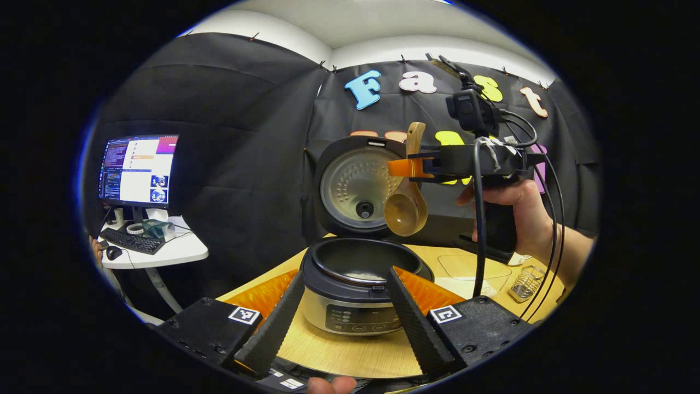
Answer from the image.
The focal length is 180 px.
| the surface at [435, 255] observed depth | 619 millimetres |
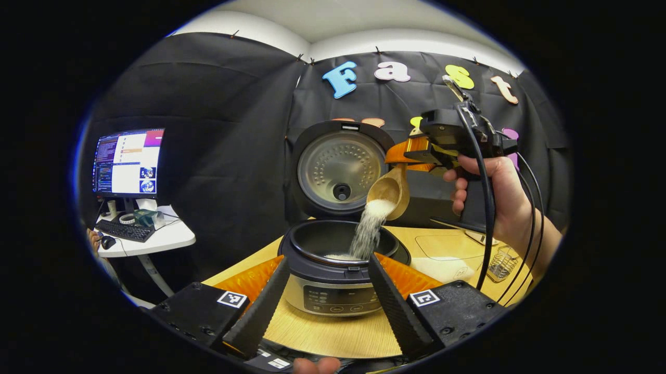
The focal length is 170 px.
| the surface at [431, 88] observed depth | 601 millimetres |
